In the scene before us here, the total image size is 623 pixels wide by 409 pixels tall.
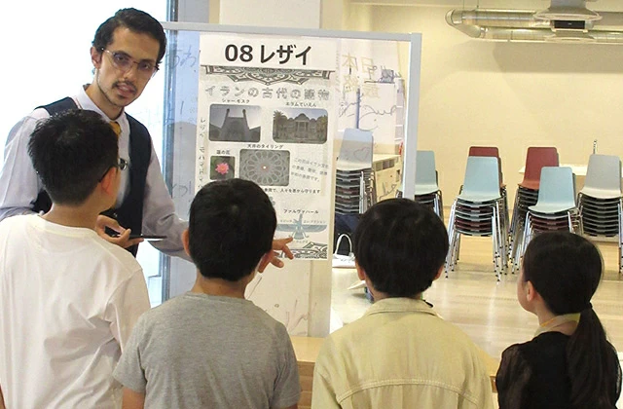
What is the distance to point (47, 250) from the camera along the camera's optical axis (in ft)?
5.67

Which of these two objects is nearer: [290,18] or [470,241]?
[290,18]

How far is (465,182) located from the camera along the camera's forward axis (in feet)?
25.6

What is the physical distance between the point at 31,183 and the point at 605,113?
36.5 feet

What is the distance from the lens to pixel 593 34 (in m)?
11.2

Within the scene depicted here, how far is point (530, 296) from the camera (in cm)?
198

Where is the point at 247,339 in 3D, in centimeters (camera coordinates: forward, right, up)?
(159, -12, -26)

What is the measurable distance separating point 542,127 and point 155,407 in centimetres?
1127

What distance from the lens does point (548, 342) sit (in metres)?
1.87

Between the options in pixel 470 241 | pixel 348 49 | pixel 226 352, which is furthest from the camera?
pixel 470 241

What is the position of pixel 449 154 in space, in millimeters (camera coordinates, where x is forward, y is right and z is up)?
(12273, 2026, 737)

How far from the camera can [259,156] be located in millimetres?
2924

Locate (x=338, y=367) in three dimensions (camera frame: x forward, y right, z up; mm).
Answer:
(1640, 53, -320)

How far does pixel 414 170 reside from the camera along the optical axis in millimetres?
2902

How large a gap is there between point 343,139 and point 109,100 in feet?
2.98

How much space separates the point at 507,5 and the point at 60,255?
10.8 meters

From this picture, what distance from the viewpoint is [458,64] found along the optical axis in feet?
40.0

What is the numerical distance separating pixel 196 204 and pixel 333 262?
4.90ft

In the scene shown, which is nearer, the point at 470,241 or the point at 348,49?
the point at 348,49

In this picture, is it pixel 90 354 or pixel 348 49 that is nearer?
pixel 90 354

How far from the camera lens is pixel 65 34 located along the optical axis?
3.70 metres

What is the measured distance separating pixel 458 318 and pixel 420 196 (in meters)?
1.87

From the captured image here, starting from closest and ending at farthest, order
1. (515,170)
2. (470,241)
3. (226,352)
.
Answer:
(226,352) < (470,241) < (515,170)
